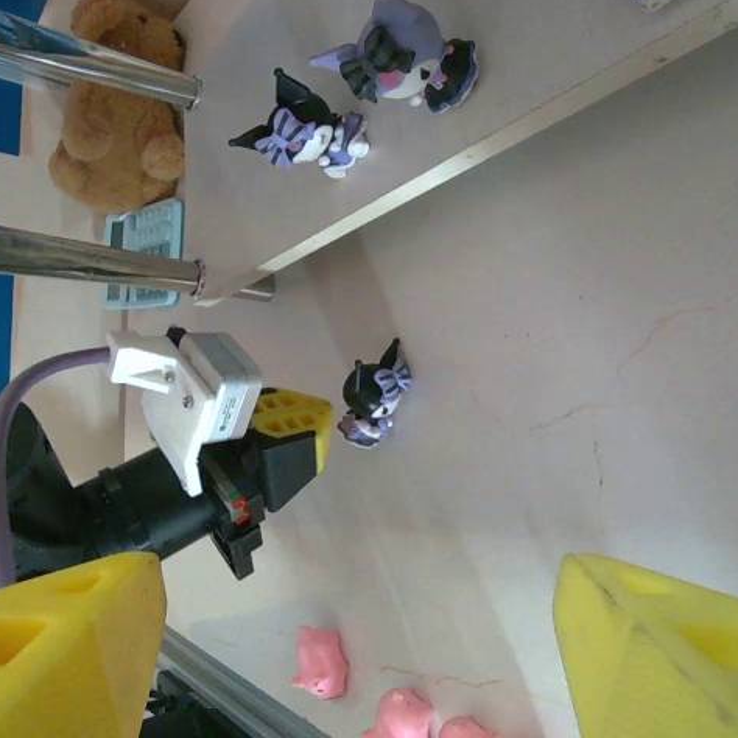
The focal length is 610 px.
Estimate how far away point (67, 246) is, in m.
0.42
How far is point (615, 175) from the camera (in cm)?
27.8
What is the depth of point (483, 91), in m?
0.26
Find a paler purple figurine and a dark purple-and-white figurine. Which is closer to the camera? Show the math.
Paler purple figurine: at (304, 131), depth ≈ 29.8 cm
Dark purple-and-white figurine: at (374, 386), depth ≈ 36.2 cm
Depths: 29.8 < 36.2
Closer to the camera: paler purple figurine
